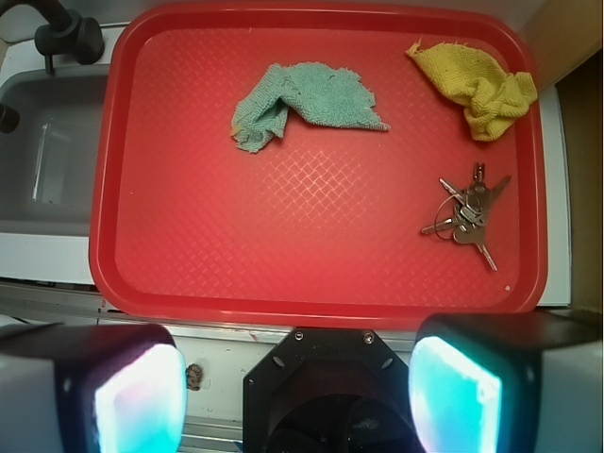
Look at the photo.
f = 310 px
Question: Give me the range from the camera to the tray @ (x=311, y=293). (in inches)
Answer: 11.1

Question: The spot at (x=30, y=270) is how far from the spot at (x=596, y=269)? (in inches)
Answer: 21.6

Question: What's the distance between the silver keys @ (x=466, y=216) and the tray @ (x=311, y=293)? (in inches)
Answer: 6.2

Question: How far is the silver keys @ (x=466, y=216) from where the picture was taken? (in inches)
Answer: 11.0

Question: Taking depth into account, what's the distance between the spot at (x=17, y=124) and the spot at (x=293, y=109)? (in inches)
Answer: 12.0

